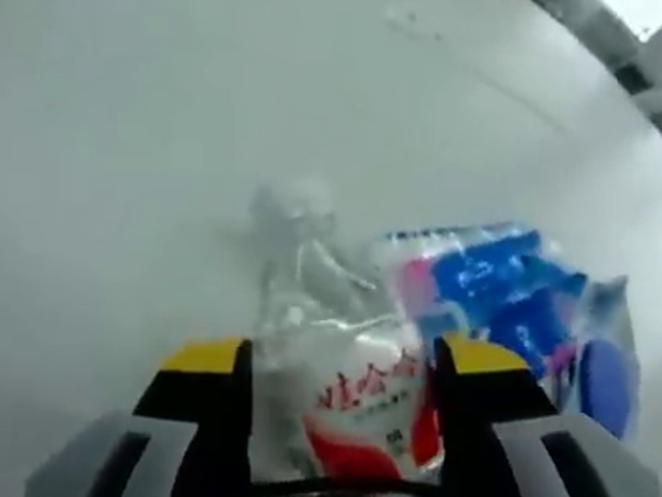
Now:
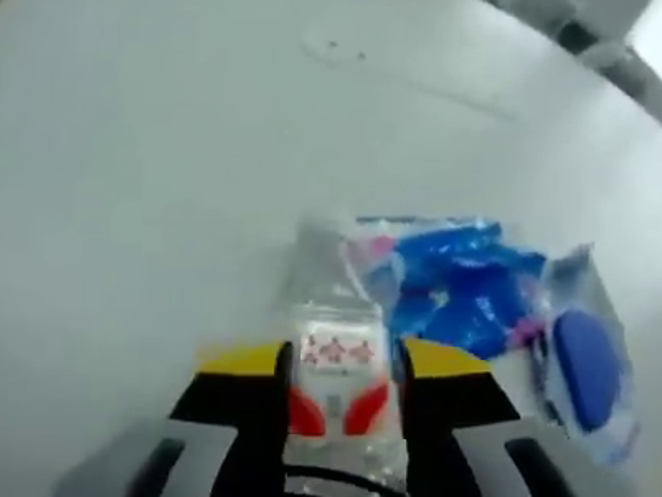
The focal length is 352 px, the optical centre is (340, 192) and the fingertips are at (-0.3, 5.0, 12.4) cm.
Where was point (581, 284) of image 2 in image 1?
[614, 315]
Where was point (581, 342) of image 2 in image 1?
[603, 374]
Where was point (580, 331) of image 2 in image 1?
[604, 362]
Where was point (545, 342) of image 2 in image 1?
[573, 367]
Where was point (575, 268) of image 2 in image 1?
[611, 296]
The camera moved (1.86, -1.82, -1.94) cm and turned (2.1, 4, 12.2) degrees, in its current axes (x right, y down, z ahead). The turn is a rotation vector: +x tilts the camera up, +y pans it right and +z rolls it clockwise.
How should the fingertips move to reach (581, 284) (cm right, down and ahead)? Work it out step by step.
Match in image 1: (614, 315)
Lens distortion: too large to triangulate
Depth ≈ 25.1 cm
Right of the camera ≈ 21.5 cm
Down from the camera ≈ 8.3 cm
From the fingertips = (right, down, depth) - fingertips = (21.5, 8.3, 25.1) - (-0.3, 5.0, 12.4) = (21.8, 3.3, 12.7) cm
Is that point where the fingertips would close? no
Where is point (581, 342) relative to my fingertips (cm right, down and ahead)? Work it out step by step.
Match in image 1: (603, 374)
Lens distortion: too large to triangulate
Depth ≈ 21.5 cm
Right of the camera ≈ 19.5 cm
Down from the camera ≈ 12.2 cm
From the fingertips = (right, down, depth) - fingertips = (19.5, 12.2, 21.5) - (-0.3, 5.0, 12.4) = (19.8, 7.2, 9.1) cm
Is that point where the fingertips would close? no
